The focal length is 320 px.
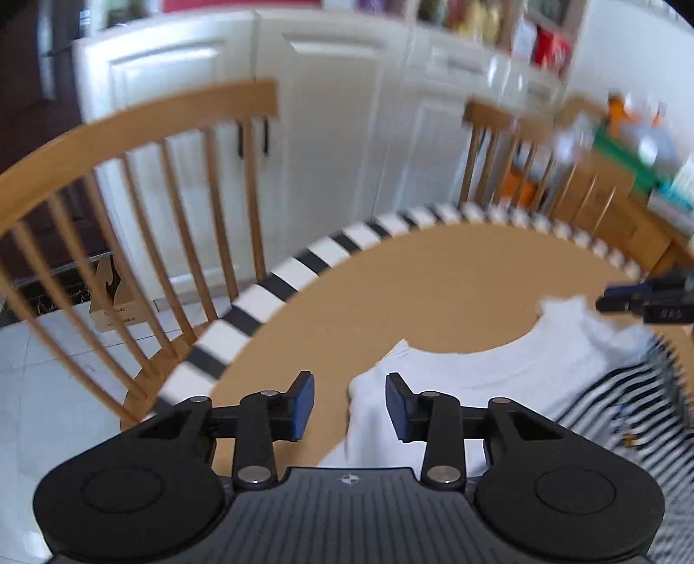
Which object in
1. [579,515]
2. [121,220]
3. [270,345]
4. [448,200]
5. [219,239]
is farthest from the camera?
[448,200]

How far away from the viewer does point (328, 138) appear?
0.861 m

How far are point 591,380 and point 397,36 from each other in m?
0.945

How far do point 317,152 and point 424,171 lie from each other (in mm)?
421

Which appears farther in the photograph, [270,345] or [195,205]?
[195,205]

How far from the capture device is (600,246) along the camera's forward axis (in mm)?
411

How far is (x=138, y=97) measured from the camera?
0.537 meters

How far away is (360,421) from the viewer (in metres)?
0.184

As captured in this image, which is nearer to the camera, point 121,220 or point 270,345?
point 270,345

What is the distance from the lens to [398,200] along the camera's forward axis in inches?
44.49

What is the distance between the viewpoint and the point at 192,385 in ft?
0.603

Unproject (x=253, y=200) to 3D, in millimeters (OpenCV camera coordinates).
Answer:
(-141, -144, 436)

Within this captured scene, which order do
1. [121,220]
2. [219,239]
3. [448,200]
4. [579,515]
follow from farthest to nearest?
[448,200], [121,220], [219,239], [579,515]

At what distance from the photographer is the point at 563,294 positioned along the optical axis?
0.304 m

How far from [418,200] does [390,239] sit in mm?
941

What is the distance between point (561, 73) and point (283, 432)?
1.631 meters

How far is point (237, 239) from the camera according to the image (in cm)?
93.4

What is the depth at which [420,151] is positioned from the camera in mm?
1014

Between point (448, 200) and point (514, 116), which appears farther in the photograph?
point (448, 200)

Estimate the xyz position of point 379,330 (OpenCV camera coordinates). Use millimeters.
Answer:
(21, 22, 237)

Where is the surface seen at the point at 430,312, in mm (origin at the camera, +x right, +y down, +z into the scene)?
(65, 9, 257)

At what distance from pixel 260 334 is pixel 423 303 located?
13.2cm

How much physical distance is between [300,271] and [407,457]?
0.553 feet
